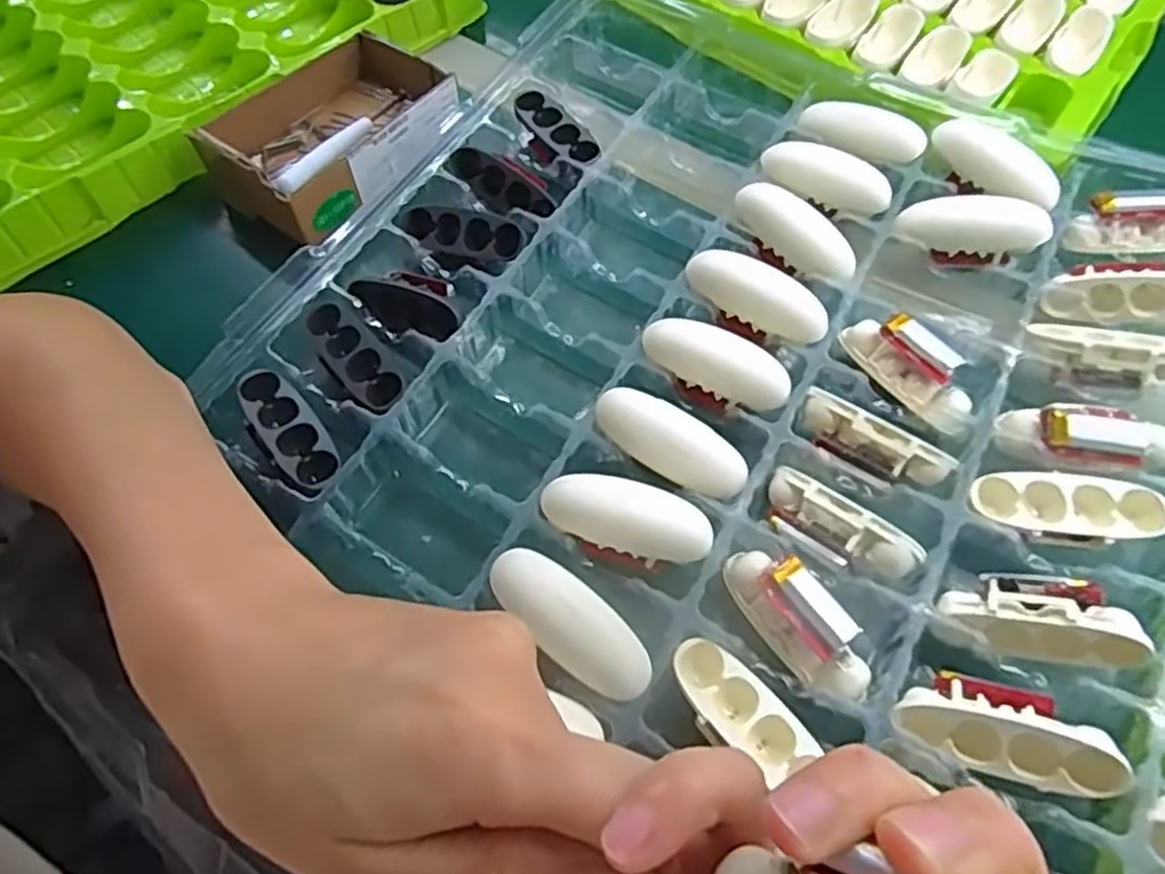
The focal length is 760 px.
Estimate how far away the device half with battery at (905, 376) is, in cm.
33.9
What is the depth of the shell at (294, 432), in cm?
32.1
